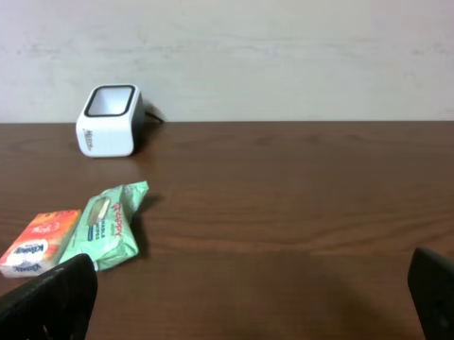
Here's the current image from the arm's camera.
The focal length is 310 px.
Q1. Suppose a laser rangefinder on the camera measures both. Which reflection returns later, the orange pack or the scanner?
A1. The scanner

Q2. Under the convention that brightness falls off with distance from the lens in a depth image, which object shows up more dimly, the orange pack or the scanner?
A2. The scanner

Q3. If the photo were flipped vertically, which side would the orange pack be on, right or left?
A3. Left

